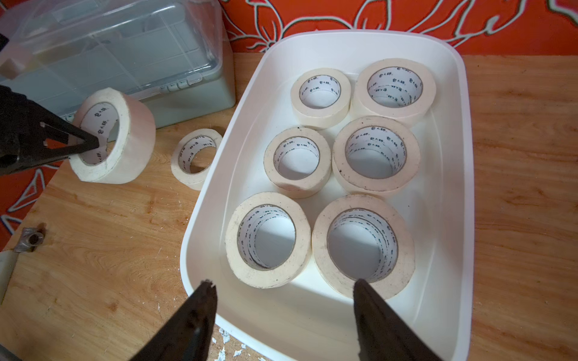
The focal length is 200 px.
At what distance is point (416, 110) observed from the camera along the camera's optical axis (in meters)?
0.30

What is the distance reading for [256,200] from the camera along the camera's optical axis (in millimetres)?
292

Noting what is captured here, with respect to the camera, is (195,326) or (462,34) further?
(462,34)

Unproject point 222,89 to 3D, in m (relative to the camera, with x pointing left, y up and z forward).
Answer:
(0.125, 0.167, 0.413)

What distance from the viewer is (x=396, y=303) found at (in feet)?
0.89

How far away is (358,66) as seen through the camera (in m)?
0.41

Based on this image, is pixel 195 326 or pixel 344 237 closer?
pixel 195 326

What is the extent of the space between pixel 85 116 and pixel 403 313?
50.5 centimetres

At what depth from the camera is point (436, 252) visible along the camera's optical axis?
0.25 metres

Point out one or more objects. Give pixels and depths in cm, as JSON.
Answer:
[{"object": "loose roll", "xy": [195, 158], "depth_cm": 44.1}]

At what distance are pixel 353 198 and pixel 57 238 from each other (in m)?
0.59

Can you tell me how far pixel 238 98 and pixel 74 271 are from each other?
461mm

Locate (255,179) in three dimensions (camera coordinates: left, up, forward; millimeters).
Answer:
(54, -4, 388)

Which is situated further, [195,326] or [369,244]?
[369,244]

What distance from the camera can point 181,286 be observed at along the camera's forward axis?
33.8 centimetres

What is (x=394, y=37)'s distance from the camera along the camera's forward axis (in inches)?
13.77

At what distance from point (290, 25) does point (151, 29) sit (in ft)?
0.99

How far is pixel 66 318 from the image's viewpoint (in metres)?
0.35
